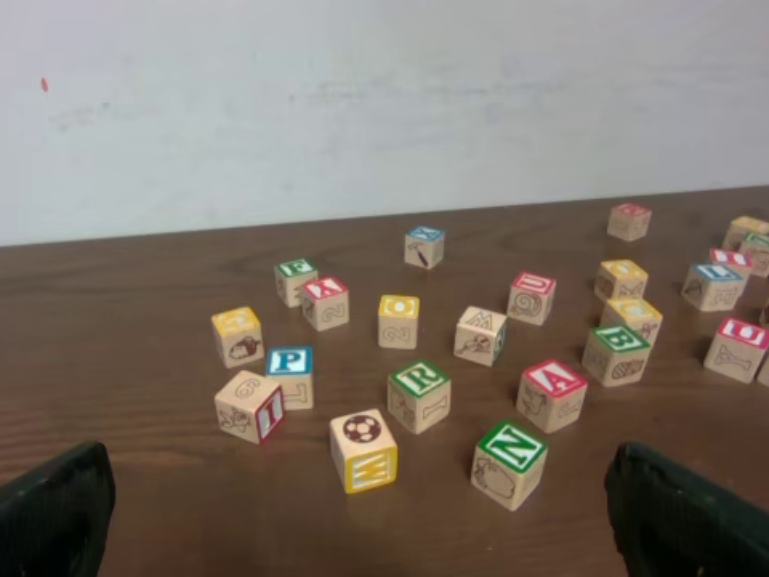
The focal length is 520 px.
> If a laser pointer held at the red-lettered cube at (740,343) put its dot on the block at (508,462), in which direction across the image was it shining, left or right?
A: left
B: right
A
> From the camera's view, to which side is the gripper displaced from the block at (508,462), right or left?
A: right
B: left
B
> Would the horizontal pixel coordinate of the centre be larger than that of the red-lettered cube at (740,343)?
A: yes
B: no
B
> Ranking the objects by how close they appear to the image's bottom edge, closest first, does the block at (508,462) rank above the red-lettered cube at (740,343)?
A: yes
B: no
A
